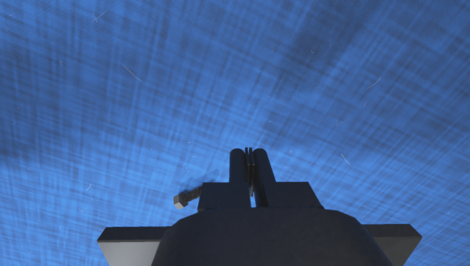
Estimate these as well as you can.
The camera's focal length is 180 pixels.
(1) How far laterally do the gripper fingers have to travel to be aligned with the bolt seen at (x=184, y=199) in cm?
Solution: left by 5.4 cm
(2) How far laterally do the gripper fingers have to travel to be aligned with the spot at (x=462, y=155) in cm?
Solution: right by 18.3 cm
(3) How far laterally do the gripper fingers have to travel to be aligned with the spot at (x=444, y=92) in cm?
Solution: right by 14.2 cm
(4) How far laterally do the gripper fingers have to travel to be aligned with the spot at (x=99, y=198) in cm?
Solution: left by 14.0 cm
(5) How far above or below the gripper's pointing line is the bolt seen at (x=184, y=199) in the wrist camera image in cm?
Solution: down by 5.4 cm
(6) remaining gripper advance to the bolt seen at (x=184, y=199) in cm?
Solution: 2.1 cm
